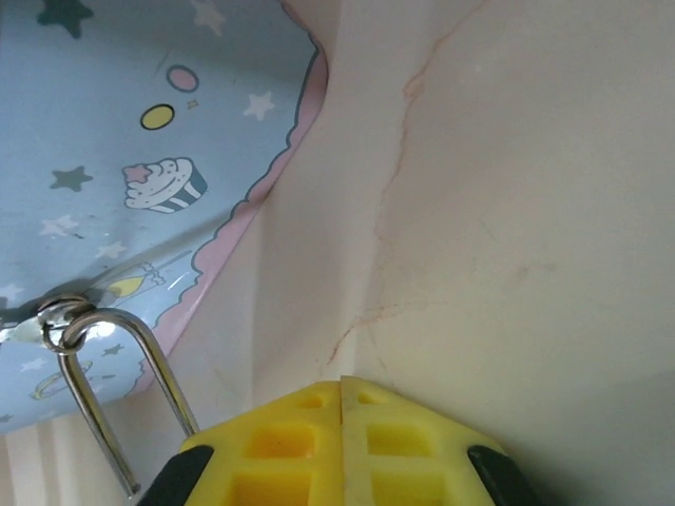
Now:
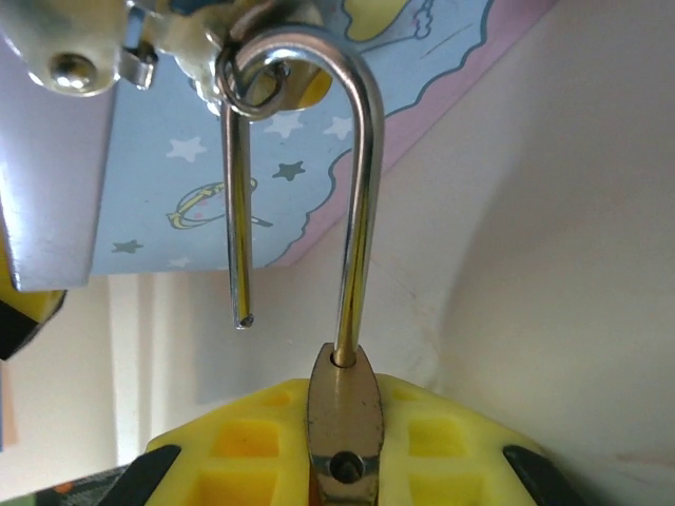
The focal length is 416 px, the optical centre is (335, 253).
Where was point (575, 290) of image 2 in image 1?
[265, 328]
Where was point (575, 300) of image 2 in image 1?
[267, 334]
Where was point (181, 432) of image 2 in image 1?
on the gripper
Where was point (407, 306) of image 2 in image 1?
[210, 365]
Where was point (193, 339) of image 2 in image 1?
[94, 456]
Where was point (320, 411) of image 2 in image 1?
moved
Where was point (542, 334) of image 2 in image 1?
[262, 357]
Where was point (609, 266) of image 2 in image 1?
[271, 312]
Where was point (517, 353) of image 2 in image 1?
[256, 373]
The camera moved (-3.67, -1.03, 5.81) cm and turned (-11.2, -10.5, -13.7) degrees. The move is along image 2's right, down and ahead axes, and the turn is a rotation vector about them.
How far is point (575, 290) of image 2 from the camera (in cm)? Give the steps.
Match in image 1: (265, 328)
Lens distortion: small
With the camera's turn undone = (265, 328) rotated by (11.2, 10.5, 13.7) degrees = (336, 237)
Disparity in x = 336 - 575 = -239 px
Pixels from centre = 336 - 335 = 1 px
Depth = (focal length * move right - pixels from centre * move ahead) / disparity = (416 * (-3.67) - 1 * 5.81) / (-239) = (-1526.72 - 5.81) / (-239) = -1532.53 / (-239) = 6.4 cm
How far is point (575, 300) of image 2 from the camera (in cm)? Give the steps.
Match in image 1: (267, 334)
Lens distortion: small
With the camera's turn undone = (267, 334) rotated by (11.2, 10.5, 13.7) degrees = (337, 243)
Disparity in x = 337 - 575 = -238 px
Pixels from centre = 337 - 335 = 2 px
Depth = (focal length * move right - pixels from centre * move ahead) / disparity = (416 * (-3.67) - 2 * 5.81) / (-238) = (-1526.72 - 11.62) / (-238) = -1538.34 / (-238) = 6.5 cm
